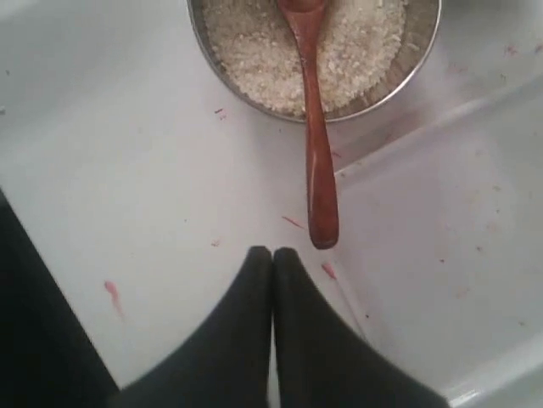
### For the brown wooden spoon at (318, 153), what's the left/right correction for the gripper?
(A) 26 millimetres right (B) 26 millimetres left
A

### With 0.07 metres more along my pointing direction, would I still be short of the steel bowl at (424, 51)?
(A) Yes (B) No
A

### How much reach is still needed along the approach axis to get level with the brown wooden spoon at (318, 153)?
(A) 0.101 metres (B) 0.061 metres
A

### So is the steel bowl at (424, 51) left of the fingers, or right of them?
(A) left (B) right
B

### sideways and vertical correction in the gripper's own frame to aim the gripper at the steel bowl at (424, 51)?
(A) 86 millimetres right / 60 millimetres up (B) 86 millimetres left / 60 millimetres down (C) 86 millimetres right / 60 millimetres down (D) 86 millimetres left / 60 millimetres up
A

